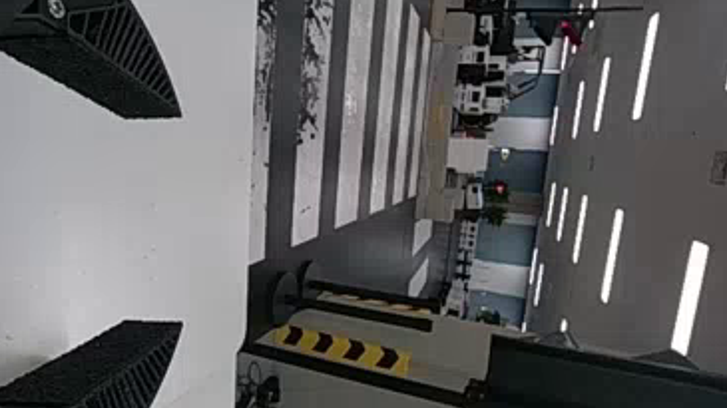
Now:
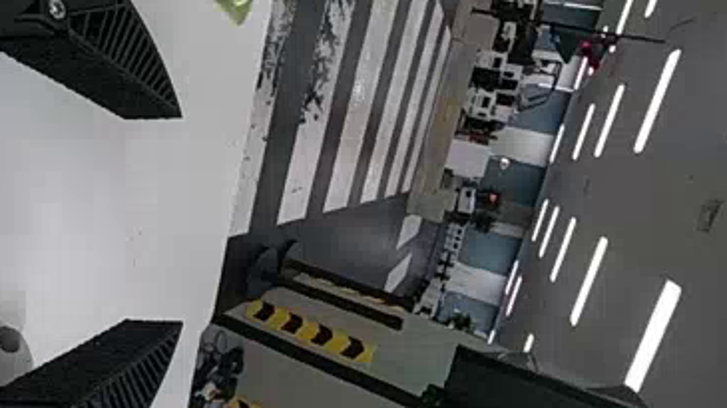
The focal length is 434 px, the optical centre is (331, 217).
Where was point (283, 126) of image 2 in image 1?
[282, 149]
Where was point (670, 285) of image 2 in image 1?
[697, 245]
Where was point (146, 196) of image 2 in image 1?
[167, 218]
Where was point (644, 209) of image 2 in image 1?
[654, 174]
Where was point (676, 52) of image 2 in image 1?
[655, 16]
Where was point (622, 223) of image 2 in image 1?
[635, 192]
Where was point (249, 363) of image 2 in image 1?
[286, 390]
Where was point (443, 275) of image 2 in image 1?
[463, 275]
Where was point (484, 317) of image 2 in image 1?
[513, 311]
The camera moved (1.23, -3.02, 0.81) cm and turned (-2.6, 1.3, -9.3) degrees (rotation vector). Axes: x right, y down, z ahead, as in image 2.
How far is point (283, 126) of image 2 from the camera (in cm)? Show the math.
In image 1: (282, 149)
Lens distortion: small
Corrected for the turn = (282, 149) rotated by (2.6, -1.3, 9.3) degrees = (285, 121)
Shift in y = 121 - 126 = -5 px, too small to triangulate
Depth: about 235.9 cm
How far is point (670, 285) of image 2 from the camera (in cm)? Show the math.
In image 1: (697, 245)
Lens distortion: small
Corrected for the turn = (697, 245) rotated by (2.6, -1.3, 9.3) degrees = (671, 282)
Shift in y = 282 - 285 = -3 px, too small to triangulate
Depth: about 344.9 cm
